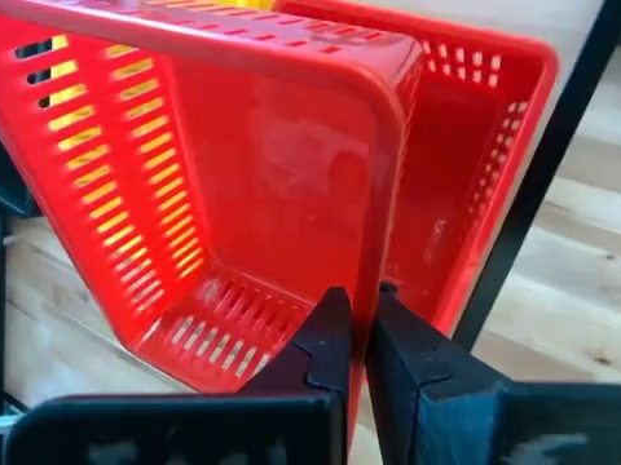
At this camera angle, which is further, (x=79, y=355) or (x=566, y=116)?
(x=79, y=355)

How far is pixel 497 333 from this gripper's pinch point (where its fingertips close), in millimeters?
316

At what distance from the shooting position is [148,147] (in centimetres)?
16.2

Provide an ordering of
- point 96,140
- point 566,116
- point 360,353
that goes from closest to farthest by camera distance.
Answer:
point 360,353
point 96,140
point 566,116

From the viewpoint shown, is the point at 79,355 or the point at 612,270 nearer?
the point at 612,270

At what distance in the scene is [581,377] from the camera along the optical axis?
353 millimetres

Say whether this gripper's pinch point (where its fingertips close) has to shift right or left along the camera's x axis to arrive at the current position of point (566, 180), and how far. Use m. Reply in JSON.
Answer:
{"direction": "right", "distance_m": 0.191}

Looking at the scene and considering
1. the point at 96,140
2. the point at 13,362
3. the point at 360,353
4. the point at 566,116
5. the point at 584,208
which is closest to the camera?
the point at 360,353

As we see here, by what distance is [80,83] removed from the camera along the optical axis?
13.6 cm

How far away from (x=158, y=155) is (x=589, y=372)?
0.380 meters

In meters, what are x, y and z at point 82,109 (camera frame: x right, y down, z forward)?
(-0.076, -0.041, 0.138)

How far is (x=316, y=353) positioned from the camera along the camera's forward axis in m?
0.069

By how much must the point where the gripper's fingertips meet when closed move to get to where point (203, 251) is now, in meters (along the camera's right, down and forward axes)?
(-0.062, -0.010, 0.090)

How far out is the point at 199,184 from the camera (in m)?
0.184

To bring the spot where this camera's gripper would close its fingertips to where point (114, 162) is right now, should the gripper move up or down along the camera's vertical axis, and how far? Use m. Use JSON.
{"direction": "up", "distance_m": 0.045}

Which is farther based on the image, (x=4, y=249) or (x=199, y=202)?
(x=4, y=249)

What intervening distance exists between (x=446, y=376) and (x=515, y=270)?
333 mm

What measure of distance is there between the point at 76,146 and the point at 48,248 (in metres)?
0.562

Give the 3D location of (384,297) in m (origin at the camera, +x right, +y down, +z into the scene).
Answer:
(0.017, 0.015, 0.098)

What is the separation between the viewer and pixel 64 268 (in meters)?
0.604

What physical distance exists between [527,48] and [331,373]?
0.142 meters

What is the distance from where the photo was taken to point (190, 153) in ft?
0.577

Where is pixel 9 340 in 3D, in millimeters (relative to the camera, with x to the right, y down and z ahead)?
(-510, 183, 706)

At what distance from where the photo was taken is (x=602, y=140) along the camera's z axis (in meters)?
0.312

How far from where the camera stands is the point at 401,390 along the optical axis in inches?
2.68

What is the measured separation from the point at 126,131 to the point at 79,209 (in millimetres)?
33
